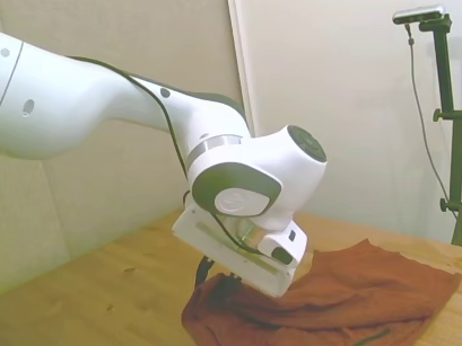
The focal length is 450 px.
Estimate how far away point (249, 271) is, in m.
0.675
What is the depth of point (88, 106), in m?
0.433
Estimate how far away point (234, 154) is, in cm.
53.0
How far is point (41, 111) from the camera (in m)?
0.396
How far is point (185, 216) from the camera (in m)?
0.662
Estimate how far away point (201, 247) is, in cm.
67.8
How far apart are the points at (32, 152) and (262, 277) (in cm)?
38.2
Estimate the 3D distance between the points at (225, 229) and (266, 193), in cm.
14.4
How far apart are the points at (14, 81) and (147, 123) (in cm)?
20.2
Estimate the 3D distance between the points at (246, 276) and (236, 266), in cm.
2.3
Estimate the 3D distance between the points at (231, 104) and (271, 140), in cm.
9.7
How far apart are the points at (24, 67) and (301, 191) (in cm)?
33.9
